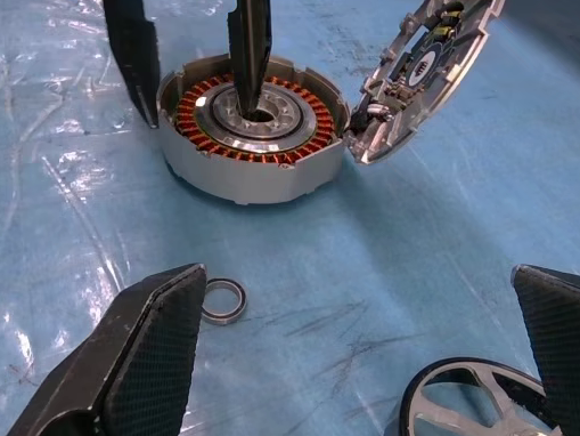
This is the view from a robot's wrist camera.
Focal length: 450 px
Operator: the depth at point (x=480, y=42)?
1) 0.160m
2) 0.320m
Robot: 1
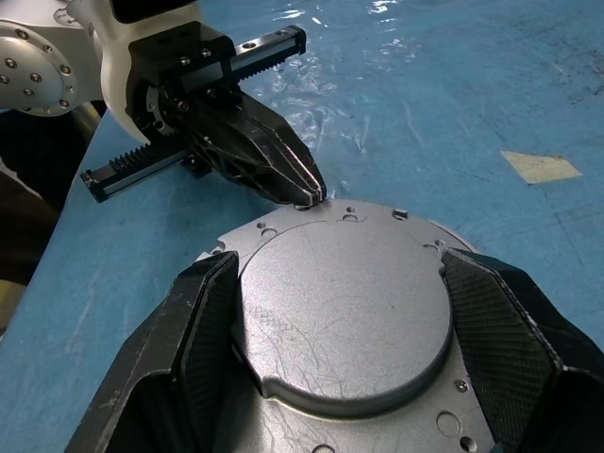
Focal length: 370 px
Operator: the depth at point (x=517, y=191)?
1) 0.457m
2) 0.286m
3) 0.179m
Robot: 3
